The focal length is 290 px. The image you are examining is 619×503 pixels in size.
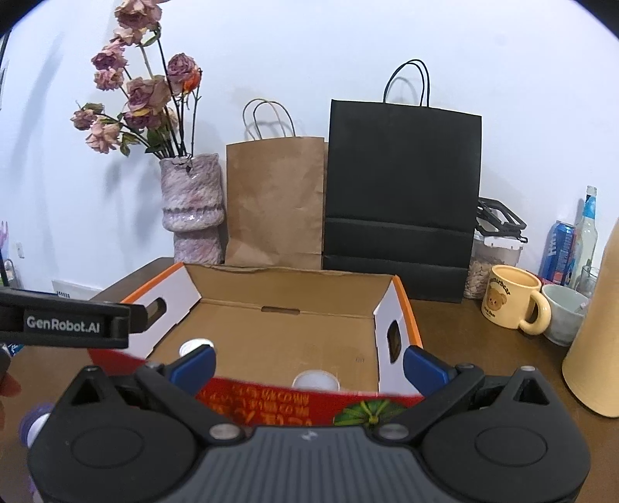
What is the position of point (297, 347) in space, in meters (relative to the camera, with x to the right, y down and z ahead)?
(-0.016, 0.084, 0.350)

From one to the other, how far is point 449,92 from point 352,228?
0.349m

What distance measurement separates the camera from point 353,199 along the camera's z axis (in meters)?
0.445

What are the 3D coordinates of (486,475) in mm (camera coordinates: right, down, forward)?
(33, 36, 37)

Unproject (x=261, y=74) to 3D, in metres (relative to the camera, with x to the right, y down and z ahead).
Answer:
(-0.102, -0.427, 0.480)

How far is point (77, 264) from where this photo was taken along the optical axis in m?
0.801

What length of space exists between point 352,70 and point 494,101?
29.6 cm

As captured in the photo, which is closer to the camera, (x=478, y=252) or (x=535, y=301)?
(x=535, y=301)

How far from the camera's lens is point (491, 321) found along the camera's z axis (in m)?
0.399

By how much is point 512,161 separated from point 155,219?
84.8 centimetres

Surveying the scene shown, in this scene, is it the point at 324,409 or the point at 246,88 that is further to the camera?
the point at 246,88

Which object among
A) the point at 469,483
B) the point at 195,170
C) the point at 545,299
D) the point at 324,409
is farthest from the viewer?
the point at 195,170

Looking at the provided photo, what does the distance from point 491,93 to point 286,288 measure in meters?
0.557

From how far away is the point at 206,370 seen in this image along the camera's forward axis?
0.116 meters

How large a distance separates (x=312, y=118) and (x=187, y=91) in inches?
10.43

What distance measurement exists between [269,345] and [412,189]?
12.43 inches

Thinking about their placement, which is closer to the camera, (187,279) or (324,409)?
(324,409)

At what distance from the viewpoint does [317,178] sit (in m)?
0.493

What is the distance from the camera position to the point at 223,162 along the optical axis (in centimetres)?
56.9

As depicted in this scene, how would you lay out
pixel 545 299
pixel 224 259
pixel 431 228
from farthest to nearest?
pixel 224 259 → pixel 431 228 → pixel 545 299

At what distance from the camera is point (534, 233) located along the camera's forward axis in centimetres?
49.0

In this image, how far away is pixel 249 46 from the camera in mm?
455

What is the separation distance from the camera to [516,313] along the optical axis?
0.364 m
